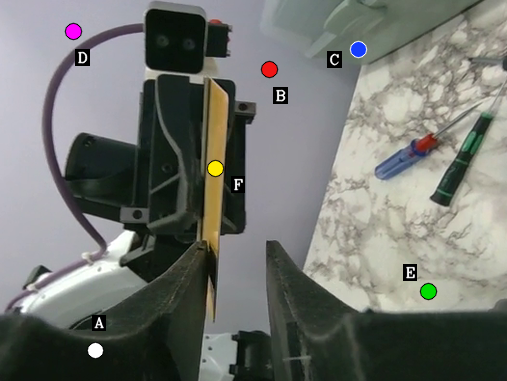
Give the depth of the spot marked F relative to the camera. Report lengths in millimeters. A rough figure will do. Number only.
135

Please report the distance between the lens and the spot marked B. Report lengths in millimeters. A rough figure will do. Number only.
779

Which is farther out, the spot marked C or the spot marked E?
spot marked C

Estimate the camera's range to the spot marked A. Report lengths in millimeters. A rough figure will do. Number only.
43

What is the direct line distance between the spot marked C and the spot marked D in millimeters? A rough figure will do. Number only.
526

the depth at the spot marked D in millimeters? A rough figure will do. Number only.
712

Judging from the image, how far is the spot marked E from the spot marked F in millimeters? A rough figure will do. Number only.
341

